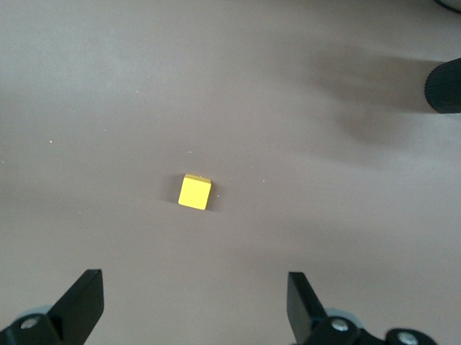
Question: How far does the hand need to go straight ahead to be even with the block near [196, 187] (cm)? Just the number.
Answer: 39.7

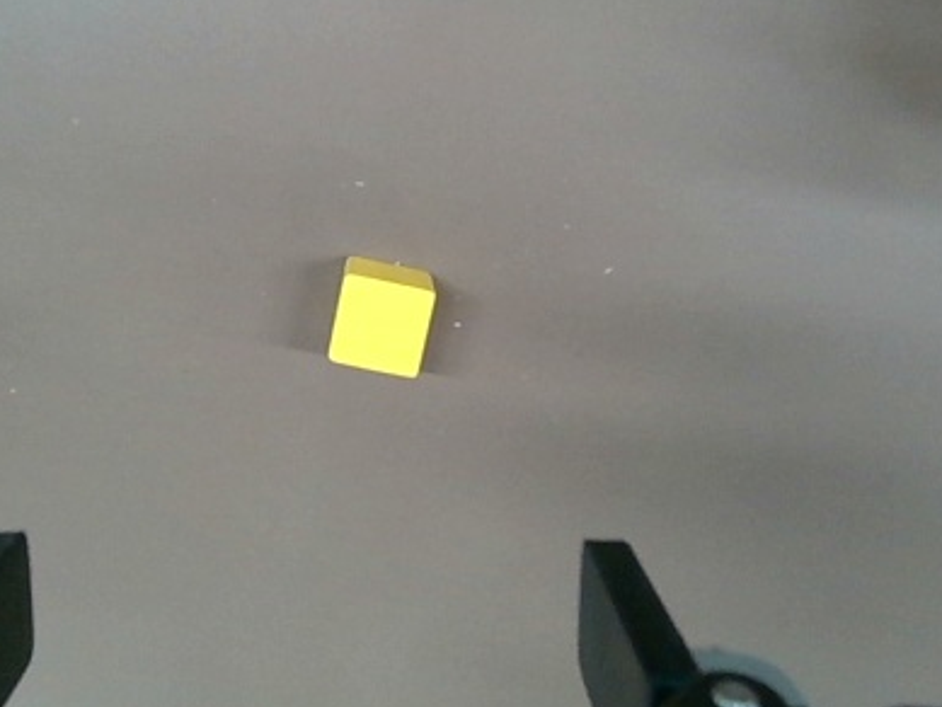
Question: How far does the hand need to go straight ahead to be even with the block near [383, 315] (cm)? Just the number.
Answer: 33.7

